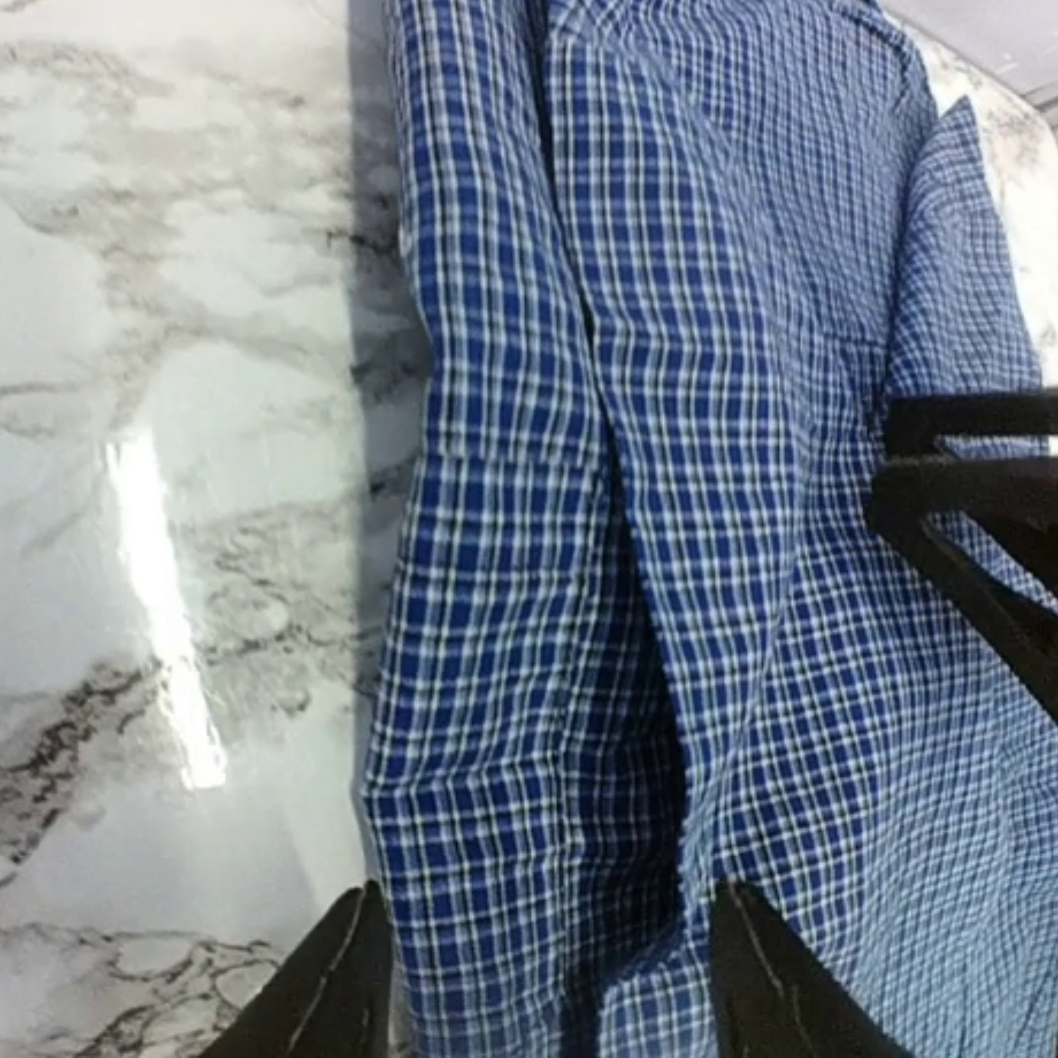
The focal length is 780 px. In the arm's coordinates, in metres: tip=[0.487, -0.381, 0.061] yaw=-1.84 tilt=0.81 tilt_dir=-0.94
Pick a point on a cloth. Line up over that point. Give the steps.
Cloth: at (700, 224)
Spot straight below the gripper: (428, 861)
Error right in the picture ≈ 0.048 m
Error up in the picture ≈ 0.122 m
Picture right, in the arm's axes = (cos(yaw), sin(yaw)) = (cos(-1.84), sin(-1.84)) = (-0.266, -0.964)
Picture up, in the arm's axes = (-sin(yaw), cos(yaw)) = (0.964, -0.266)
Move = error right × picture right + error up × picture up = 0.048 × (-0.266, -0.964) + 0.122 × (0.964, -0.266) = (0.105, -0.079) m
New position = tip + move = (0.487, -0.381) + (0.105, -0.079) = (0.592, -0.460) m
Length of the move = √(0.105² + (-0.079)²) = 0.131 m
Already lined up (within 0.02 m)? 0.131 ≥ 0.02, so no
